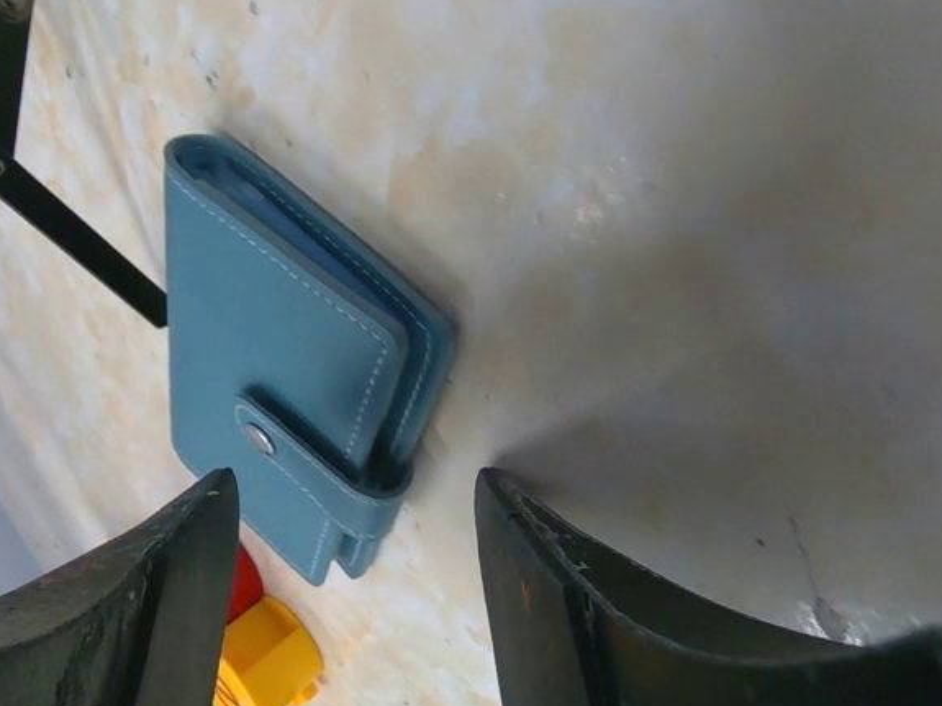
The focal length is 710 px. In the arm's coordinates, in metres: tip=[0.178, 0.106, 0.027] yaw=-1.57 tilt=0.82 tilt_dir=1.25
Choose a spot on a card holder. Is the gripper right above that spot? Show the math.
Card holder: pixel (312, 343)
Going straight down, the gripper lands at: (387, 457)
Offset right in the image ≈ -0.017 m
Offset up in the image ≈ 0.025 m
Image right, in the arm's axes = (cos(yaw), sin(yaw)) = (cos(-1.57), sin(-1.57)) = (0.001, -1.000)
Image up, in the arm's axes = (-sin(yaw), cos(yaw)) = (1.000, 0.001)
Move = offset right × image right + offset up × image up = -0.017 × (0.001, -1.000) + 0.025 × (1.000, 0.001) = (0.025, 0.017) m
Goal = tip + move = (0.178, 0.106) + (0.025, 0.017) = (0.203, 0.123) m
Length of the move = √(0.025² + 0.017²) = 0.030 m
Lined up (within 0.02 m)? 0.030 ≥ 0.02, so no
